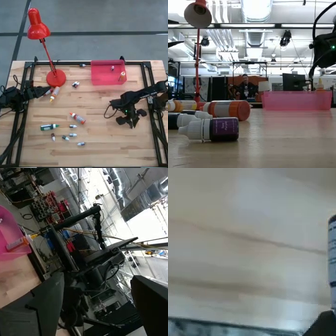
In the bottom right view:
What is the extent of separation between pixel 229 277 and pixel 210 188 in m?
0.090

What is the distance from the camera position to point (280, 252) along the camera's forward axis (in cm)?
16.6

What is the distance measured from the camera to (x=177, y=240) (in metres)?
0.169

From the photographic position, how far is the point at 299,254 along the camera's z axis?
164 millimetres

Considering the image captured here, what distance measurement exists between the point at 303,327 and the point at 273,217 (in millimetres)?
192

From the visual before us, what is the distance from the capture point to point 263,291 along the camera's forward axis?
0.734ft

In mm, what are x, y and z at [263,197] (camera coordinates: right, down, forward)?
(5, -20, 125)

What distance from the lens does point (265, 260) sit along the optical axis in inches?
7.02

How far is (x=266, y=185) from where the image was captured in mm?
118

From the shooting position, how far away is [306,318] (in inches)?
10.76

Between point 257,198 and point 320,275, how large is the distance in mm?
78

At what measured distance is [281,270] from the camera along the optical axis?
0.187 meters

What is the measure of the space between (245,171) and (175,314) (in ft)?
0.726

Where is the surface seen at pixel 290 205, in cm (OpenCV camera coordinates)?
(1.5, -1.8, 12.6)

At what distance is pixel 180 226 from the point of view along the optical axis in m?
0.156

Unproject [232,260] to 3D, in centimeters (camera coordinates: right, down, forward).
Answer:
(-1.0, 0.5, 18.4)
